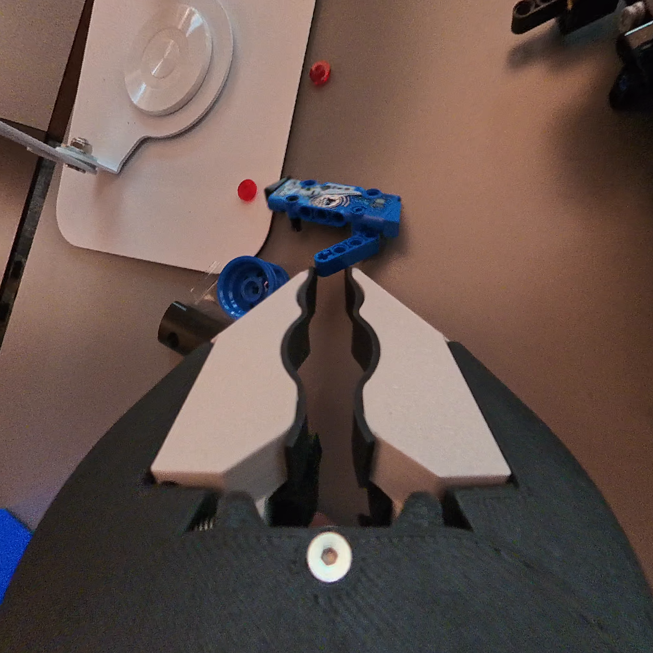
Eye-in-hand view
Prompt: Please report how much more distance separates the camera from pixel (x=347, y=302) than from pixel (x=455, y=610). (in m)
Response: 0.085

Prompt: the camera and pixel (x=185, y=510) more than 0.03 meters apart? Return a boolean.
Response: true

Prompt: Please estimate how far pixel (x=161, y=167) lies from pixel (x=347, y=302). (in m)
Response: 0.154

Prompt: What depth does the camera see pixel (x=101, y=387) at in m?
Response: 0.226

